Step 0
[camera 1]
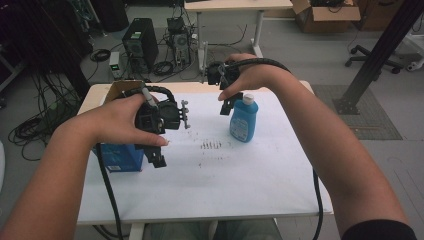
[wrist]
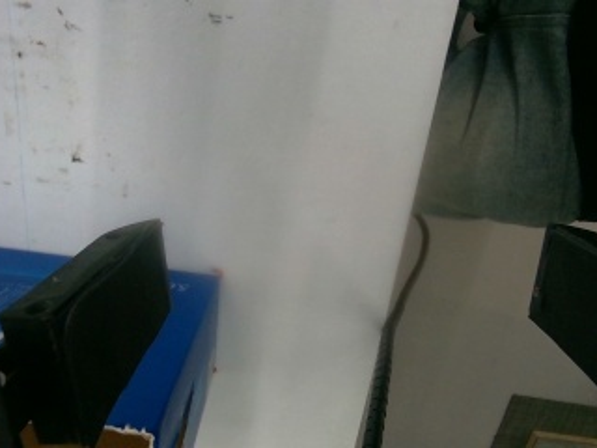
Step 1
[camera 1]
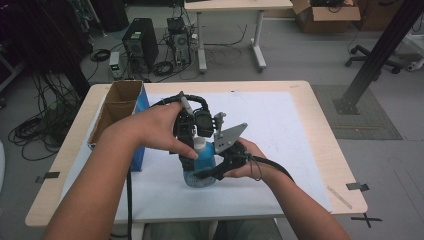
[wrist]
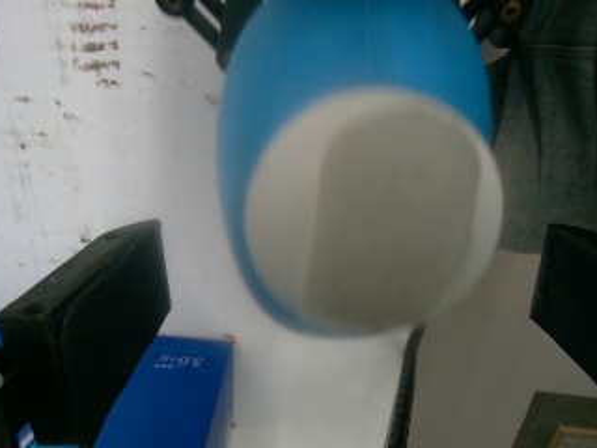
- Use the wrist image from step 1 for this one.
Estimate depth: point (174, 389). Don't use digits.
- Two hundred eighty-seven millimetres.
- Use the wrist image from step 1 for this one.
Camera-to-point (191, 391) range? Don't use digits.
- Two hundred eighty-eight millimetres.
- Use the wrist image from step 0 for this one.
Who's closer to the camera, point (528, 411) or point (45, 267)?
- Point (45, 267).
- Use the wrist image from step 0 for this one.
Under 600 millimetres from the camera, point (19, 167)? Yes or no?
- Yes.
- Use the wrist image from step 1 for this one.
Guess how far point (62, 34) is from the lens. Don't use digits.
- Two hundred fifty-eight millimetres.
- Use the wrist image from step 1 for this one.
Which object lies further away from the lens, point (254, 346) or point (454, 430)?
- Point (454, 430).
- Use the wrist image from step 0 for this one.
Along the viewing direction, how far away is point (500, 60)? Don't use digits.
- Four hundred fourteen millimetres.
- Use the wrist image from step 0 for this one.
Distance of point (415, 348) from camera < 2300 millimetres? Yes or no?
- Yes.
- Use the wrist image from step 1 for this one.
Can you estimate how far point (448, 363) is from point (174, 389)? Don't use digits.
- Nine hundred ninety-eight millimetres.
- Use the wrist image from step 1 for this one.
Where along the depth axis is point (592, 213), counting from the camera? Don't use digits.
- Three hundred eighty-four millimetres.
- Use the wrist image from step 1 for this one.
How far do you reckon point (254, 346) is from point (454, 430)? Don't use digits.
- One thousand one hundred twenty-two millimetres.
